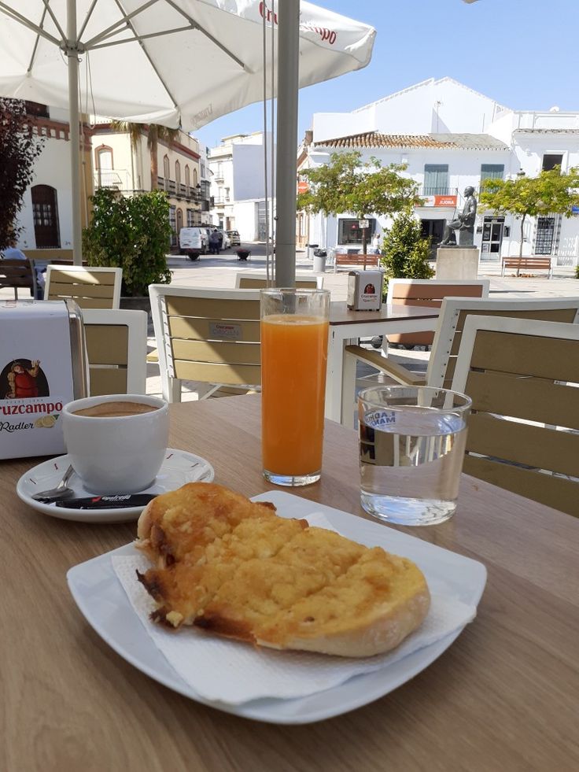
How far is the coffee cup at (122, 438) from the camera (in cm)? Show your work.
Opposite edges: (63, 439), (168, 439)
Real size ≈ 11.9 cm
Apparent size = 168 − 63 = 105 px
Focal length ≈ 610 px
Depth = focal length × real size / apparent size = 610 × 11.9 / 105 = 69.1 cm
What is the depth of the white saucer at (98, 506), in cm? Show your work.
Opposite edges: (16, 493), (213, 479)
Real size ≈ 24.4 cm
Apparent size = √((213 − 16)² + (493 − 479)²) = 197 px
Depth = focal length × real size / apparent size = 610 × 24.4 / 197 = 75.6 cm
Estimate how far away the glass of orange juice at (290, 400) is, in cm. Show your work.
Opposite edges: (294, 288), (294, 487)
Real size ≈ 25.1 cm
Apparent size = 487 − 288 = 199 px
Depth = focal length × real size / apparent size = 610 × 25.1 / 199 = 76.9 cm
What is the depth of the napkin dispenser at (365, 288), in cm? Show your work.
Opposite edges: (365, 270), (365, 311)
Real size ≈ 20.4 cm
Apparent size = 311 − 270 = 41 px
Depth = focal length × real size / apparent size = 610 × 20.4 / 41 = 303.5 cm
